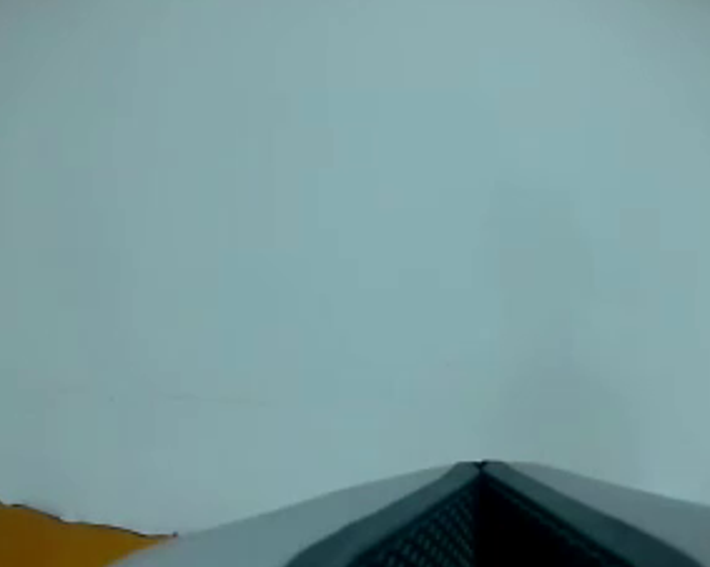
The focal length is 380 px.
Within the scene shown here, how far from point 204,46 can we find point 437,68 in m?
0.56

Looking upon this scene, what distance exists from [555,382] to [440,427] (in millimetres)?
253

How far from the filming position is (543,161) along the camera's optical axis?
0.75m

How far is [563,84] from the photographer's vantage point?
2.567ft

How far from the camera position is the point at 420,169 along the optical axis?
2.510ft

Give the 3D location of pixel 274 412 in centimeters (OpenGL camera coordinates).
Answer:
(-15.5, -23.7, -70.5)

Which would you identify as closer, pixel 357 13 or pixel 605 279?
pixel 605 279

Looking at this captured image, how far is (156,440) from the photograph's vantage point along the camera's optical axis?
0.71 meters

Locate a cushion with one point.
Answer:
(53, 553)

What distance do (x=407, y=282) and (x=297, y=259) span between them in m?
0.22

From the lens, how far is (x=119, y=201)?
799 millimetres

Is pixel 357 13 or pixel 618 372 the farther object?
pixel 357 13

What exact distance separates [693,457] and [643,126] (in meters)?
0.88

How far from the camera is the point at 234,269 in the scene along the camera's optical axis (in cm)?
76.0

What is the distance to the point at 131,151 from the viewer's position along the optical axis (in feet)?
2.67

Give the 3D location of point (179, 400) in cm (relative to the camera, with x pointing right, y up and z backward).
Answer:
(-34.3, -21.9, -72.3)

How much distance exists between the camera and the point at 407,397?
685 mm

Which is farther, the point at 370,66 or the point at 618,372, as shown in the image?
the point at 370,66
